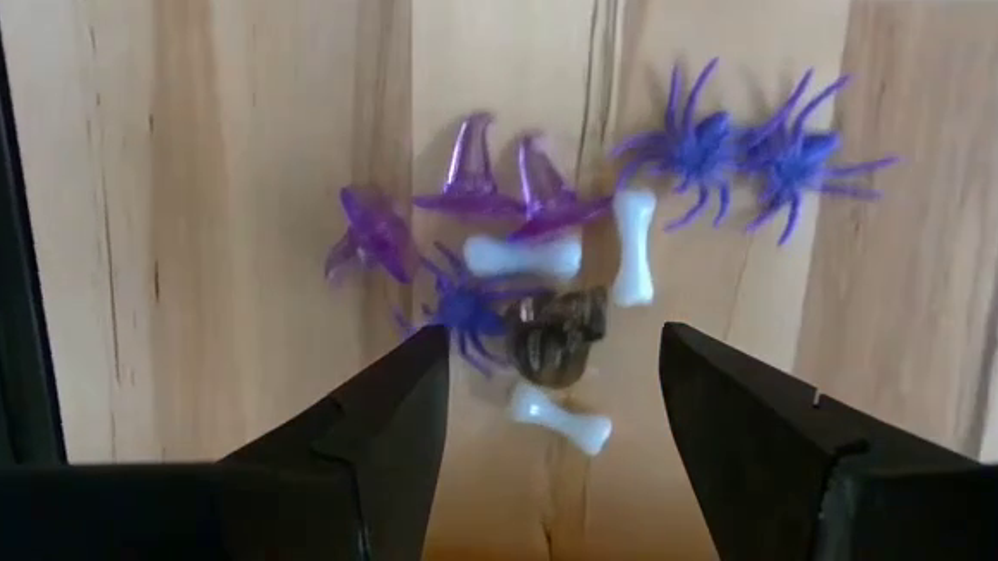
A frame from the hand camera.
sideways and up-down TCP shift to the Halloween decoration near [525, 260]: left 1 centimetre, then up 1 centimetre
